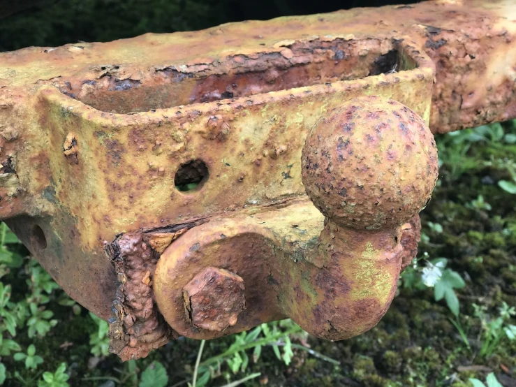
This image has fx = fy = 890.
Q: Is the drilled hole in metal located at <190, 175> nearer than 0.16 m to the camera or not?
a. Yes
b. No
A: b.
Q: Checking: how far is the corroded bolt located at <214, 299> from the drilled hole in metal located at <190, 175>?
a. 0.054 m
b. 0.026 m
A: a.
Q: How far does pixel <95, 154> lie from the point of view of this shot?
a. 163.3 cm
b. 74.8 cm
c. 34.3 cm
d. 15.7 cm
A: c.
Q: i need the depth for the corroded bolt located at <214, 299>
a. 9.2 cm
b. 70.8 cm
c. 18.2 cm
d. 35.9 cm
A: d.
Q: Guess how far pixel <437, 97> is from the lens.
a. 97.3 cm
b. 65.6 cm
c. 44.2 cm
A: c.
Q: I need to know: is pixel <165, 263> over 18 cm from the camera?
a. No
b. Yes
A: b.
